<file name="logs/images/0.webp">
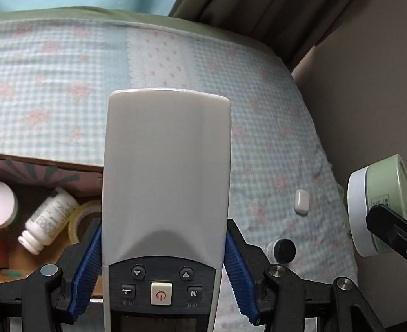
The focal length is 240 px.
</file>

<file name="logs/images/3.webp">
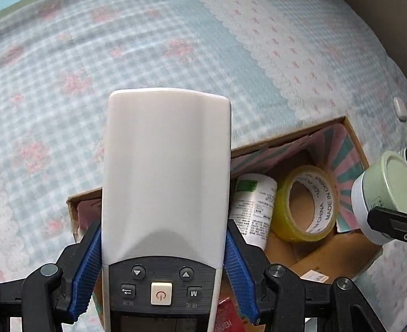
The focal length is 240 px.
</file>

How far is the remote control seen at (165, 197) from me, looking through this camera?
4.1 inches
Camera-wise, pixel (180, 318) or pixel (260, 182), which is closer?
pixel (180, 318)
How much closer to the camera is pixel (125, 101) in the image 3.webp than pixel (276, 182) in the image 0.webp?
18.1 inches
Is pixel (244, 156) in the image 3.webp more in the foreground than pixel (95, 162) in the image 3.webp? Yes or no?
yes
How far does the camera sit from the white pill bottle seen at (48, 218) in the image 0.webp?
11.2 inches
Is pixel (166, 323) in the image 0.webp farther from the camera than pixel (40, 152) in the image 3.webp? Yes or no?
no
